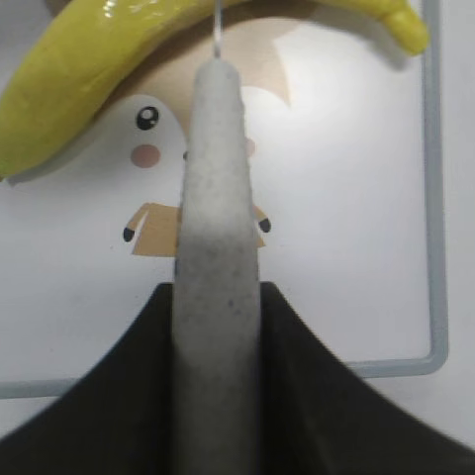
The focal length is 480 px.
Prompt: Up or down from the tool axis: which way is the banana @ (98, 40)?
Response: Go up.

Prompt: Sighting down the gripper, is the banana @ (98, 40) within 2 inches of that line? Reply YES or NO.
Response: NO

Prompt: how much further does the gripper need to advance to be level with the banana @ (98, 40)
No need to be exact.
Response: Estimated 0.10 meters.

